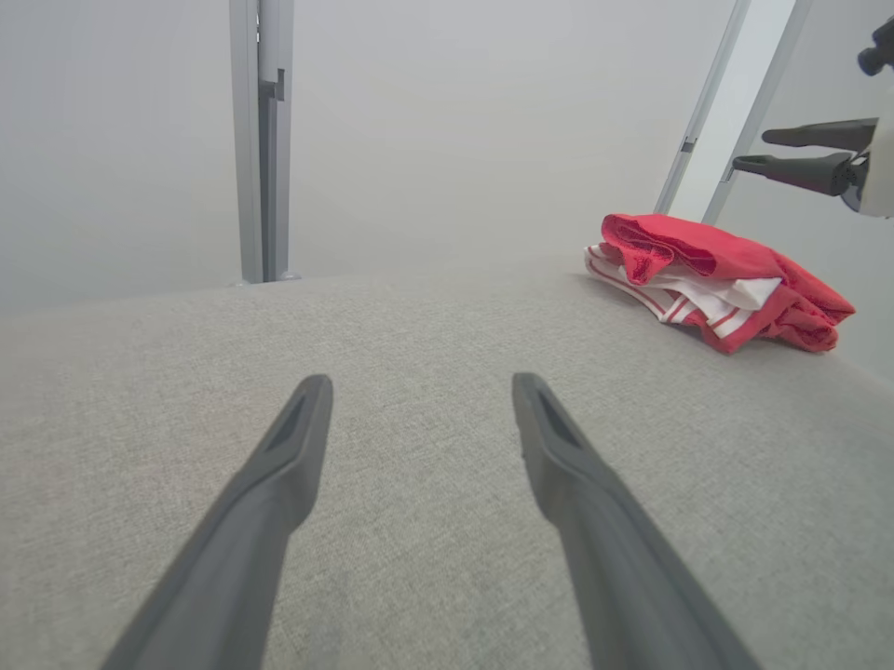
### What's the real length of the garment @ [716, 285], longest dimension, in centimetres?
22.9 cm, roughly.

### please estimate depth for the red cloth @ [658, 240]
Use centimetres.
Close to 40.5 cm.

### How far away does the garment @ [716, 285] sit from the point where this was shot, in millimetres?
It's roughly 374 mm from the lens.

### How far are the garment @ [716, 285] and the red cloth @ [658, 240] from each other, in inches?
My estimate is 2.4 in.

